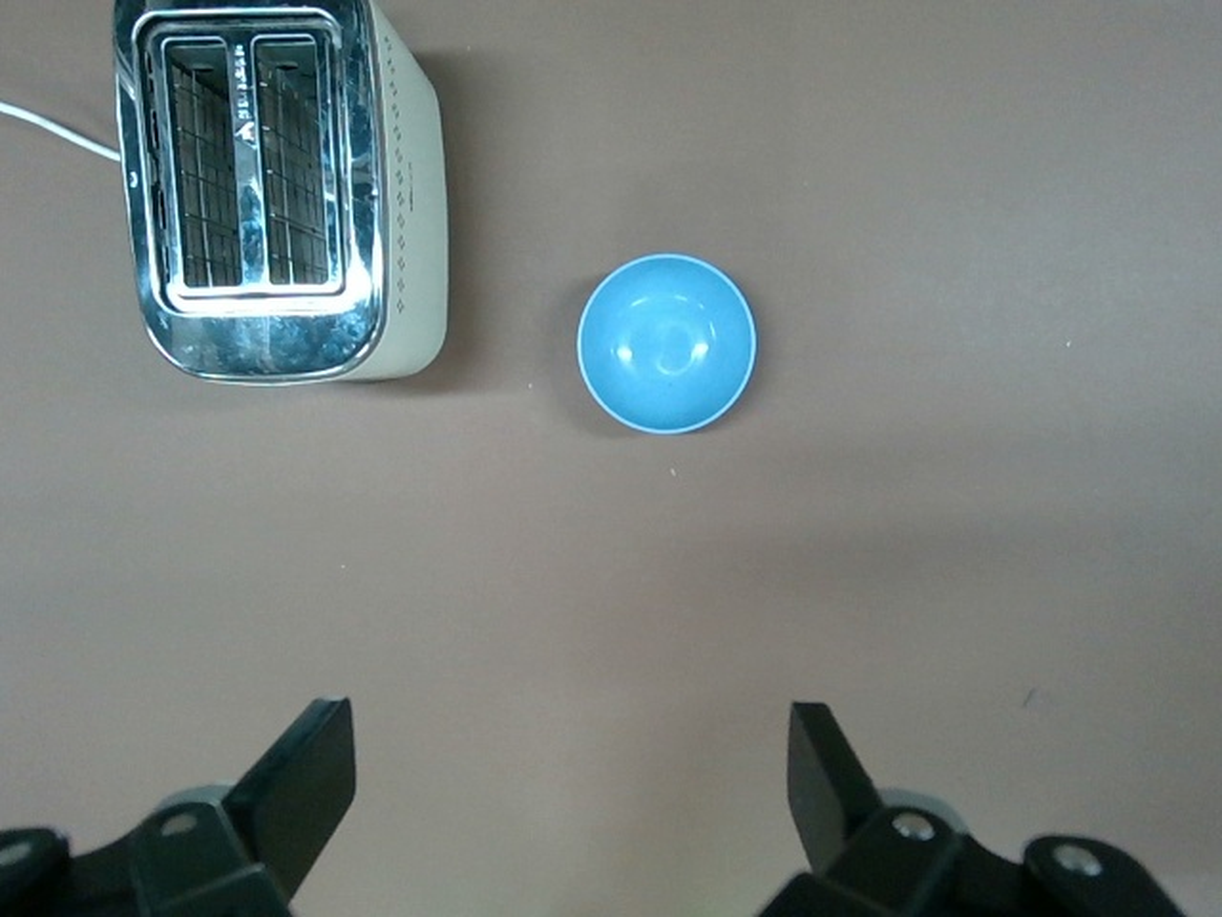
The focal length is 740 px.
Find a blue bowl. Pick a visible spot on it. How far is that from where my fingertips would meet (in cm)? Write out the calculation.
Where the fingertips would meet: at (570, 746), depth ~ 16.4 cm
Blue bowl: at (669, 329), depth ~ 60.0 cm
Forward = object depth - fingertip depth = 60.0 - 16.4 = 43.6 cm
Right of the fingertips ~ 5.3 cm
Down from the fingertips ~ -17.3 cm
Straight-line distance = sqrt(forward**2 + right**2 + down**2) = sqrt(43.6**2 + 5.3**2 + (-17.3)**2) = 47.2 cm
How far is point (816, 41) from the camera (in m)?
0.582
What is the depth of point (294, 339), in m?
0.444
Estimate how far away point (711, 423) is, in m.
0.625
